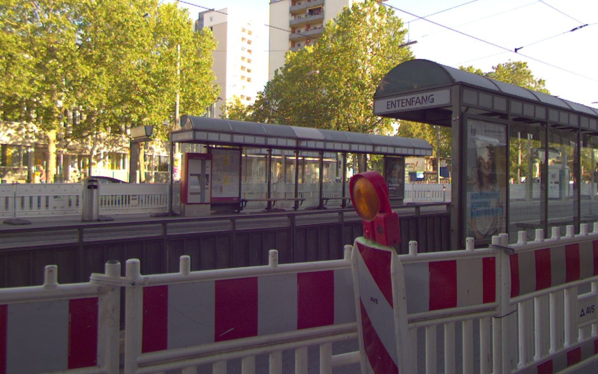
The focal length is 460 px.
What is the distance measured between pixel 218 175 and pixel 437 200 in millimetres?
10285

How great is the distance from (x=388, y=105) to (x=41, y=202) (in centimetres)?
1005

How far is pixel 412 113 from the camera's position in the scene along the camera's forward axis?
8.69 meters

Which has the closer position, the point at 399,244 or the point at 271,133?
the point at 399,244

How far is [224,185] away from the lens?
1578 centimetres

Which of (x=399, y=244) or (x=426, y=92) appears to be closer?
(x=399, y=244)

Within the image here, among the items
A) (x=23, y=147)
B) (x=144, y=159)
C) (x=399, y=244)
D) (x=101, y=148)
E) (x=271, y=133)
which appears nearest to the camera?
(x=399, y=244)

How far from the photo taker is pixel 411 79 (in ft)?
23.7

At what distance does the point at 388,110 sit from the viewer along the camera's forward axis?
757 cm

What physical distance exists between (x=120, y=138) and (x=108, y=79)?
14646mm

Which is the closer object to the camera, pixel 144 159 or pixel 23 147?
pixel 23 147

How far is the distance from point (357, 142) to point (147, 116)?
25011mm

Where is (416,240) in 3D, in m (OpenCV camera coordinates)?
(1.55, 0.67, 6.18)

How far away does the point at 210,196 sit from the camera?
15.4 meters

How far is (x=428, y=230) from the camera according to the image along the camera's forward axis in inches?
253

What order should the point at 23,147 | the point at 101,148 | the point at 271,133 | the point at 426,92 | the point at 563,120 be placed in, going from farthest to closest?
the point at 101,148 → the point at 23,147 → the point at 271,133 → the point at 563,120 → the point at 426,92

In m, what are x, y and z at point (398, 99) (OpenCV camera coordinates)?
(1.60, -1.37, 7.46)

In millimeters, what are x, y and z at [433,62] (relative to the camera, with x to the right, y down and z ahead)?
(2029, -1807, 6957)

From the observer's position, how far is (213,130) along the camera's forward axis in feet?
45.0

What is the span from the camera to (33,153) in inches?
1754

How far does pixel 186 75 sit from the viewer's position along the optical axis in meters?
37.9

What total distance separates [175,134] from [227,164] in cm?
241

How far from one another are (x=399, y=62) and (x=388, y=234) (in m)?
2.95
